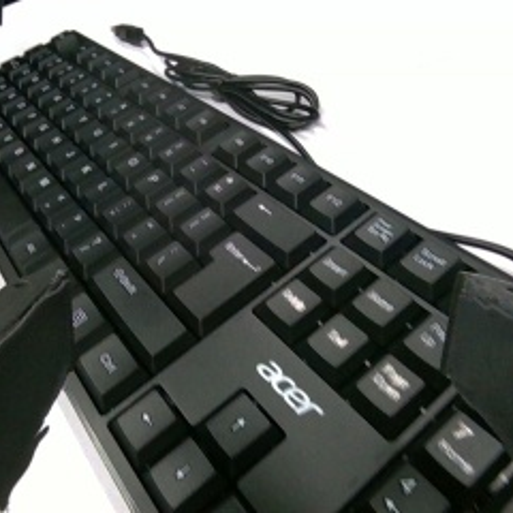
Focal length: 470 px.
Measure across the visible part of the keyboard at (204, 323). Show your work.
Physical span ≈ 12.9 cm
Endpoints: (70, 396), (403, 216)
Span in pixels = √((403 − 70)² + (396 − 216)²) = 379 px
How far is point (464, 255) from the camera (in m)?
0.15
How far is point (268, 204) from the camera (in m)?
0.18
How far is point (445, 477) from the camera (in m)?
0.11
